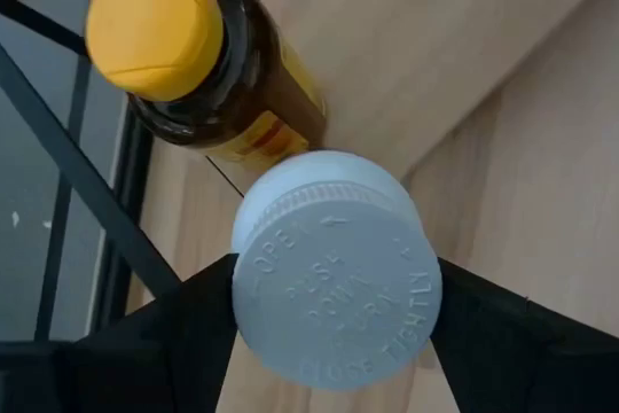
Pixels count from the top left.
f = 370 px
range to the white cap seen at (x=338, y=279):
3.3 inches.
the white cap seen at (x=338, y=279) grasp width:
1.8 inches.
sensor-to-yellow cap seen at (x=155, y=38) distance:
5.0 inches.
